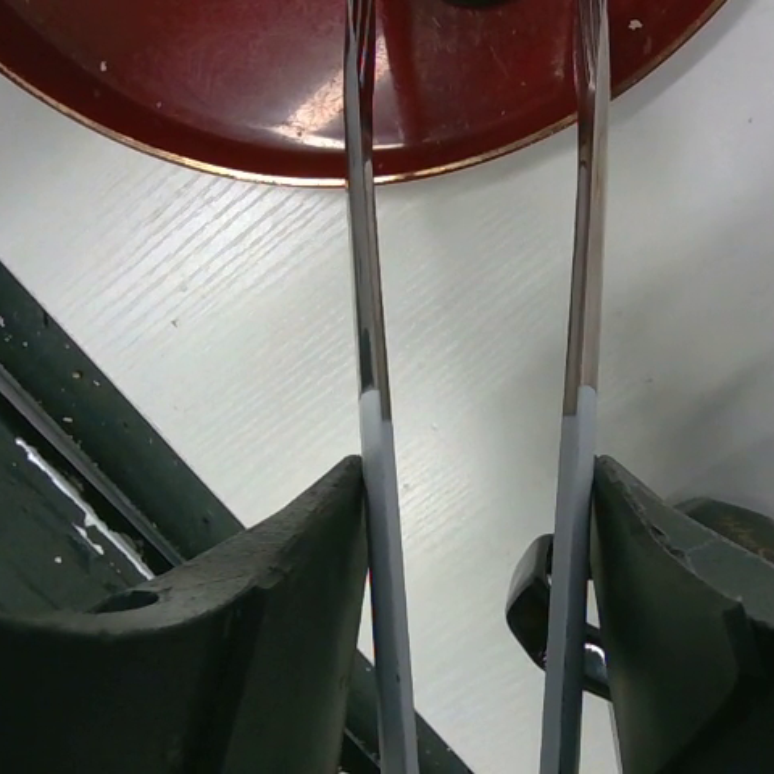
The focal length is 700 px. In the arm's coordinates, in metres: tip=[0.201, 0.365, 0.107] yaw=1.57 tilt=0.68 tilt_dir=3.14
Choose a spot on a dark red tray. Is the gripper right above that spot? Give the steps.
Dark red tray: at (200, 79)
Going straight down, the gripper lands at: (480, 379)
Error right in the picture ≈ -0.088 m
Error up in the picture ≈ 0.098 m
Picture right, in the arm's axes = (cos(yaw), sin(yaw)) = (cos(1.57), sin(1.57)) = (0.001, 1.000)
Picture up, in the arm's axes = (-sin(yaw), cos(yaw)) = (-1.000, 0.001)
Move = error right · picture right + error up · picture up = -0.088 · (0.001, 1.000) + 0.098 · (-1.000, 0.001) = (-0.098, -0.088) m
New position = tip + move = (0.201, 0.365) + (-0.098, -0.088) = (0.103, 0.277) m
Length of the move = √((-0.098)² + (-0.088)²) = 0.132 m
Lined up (within 0.02 m)? 0.132 ≥ 0.02, so no
